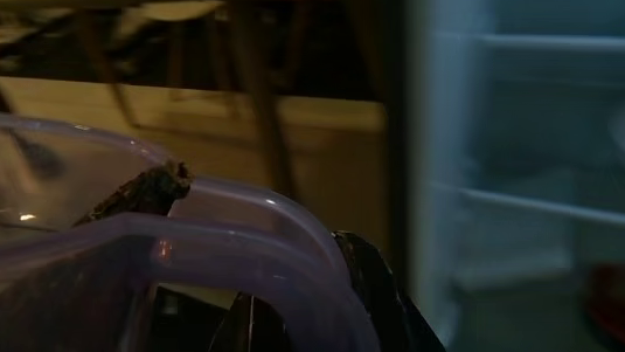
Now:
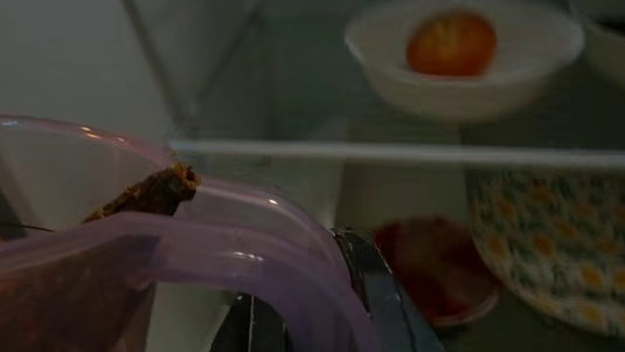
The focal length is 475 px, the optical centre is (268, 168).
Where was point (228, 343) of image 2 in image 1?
on the gripper
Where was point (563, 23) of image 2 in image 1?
out of view
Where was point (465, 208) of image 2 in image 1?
out of view
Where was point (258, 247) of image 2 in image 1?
moved
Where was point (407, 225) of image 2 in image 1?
[616, 266]
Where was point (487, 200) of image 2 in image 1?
out of view
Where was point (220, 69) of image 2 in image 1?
[480, 129]
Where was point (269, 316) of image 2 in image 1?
on the gripper
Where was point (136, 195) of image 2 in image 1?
on the gripper
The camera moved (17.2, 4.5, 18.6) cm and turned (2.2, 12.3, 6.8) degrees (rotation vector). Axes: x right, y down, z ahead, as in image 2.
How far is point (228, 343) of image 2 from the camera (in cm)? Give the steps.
Same point in image 1: it moves with the camera, so can't triangulate
Estimated depth ≈ 7.4 cm
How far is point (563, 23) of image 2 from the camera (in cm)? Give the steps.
Same point in image 1: out of view, so can't triangulate
Estimated depth ≈ 31.6 cm
